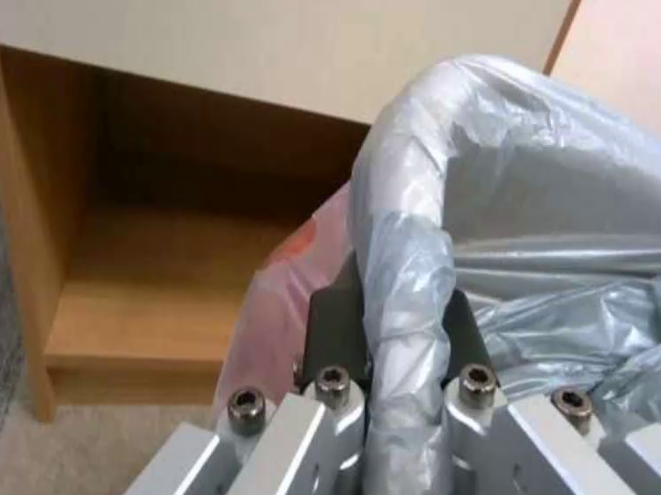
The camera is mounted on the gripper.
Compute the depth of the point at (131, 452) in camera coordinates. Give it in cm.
41.2 centimeters

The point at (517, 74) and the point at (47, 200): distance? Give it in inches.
14.9 inches

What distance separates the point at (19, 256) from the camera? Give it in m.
0.327 meters

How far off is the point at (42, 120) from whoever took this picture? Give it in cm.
34.2 centimeters

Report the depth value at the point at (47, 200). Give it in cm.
36.7 centimeters

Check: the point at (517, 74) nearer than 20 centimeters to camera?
Yes

